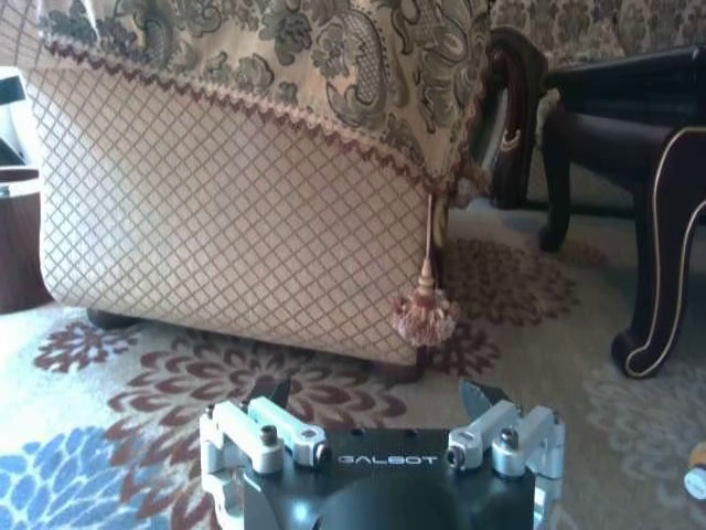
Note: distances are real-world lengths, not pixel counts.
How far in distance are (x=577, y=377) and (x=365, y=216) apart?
1.790 ft

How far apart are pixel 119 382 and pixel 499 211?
5.457 feet

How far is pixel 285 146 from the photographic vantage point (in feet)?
2.189

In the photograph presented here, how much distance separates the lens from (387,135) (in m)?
0.434

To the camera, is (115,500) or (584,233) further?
(584,233)

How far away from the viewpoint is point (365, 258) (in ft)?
2.166

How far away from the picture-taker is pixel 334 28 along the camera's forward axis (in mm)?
432

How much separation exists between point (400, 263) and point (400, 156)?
0.231 meters

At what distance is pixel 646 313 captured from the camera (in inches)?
29.82

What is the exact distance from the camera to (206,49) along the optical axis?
0.485 m

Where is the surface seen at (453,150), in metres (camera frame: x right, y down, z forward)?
(0.125, -0.115, 0.469)

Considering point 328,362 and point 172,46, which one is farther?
point 328,362

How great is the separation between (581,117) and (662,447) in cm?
73.9

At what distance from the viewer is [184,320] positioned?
2.522 ft

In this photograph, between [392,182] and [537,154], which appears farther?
[537,154]

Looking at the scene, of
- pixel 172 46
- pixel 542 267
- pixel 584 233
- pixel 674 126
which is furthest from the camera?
pixel 584 233

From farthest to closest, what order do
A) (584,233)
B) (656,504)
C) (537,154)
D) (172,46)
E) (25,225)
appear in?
1. (537,154)
2. (584,233)
3. (25,225)
4. (656,504)
5. (172,46)

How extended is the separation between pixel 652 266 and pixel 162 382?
3.328ft

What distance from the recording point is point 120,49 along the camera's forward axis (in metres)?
0.503

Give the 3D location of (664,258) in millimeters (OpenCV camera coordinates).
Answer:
(610, -13, 710)

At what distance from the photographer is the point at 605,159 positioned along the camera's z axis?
0.890m

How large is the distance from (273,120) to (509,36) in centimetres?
160.2

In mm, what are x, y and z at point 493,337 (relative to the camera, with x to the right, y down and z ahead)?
(341, 131, 902)
